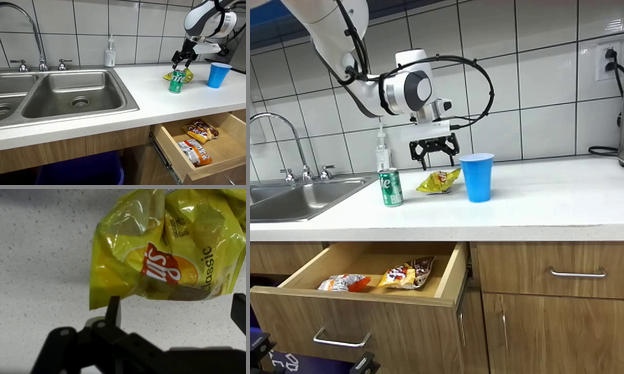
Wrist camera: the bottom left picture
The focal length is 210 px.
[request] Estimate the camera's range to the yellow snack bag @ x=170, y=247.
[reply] roughly 17.8 centimeters
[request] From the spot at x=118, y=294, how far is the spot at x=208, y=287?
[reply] roughly 7.4 centimeters
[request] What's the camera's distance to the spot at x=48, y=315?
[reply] roughly 28.6 centimeters
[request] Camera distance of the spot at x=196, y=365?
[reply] roughly 8.3 centimeters
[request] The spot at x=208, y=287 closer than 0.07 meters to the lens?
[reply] no
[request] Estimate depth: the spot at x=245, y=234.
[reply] roughly 16.1 centimeters
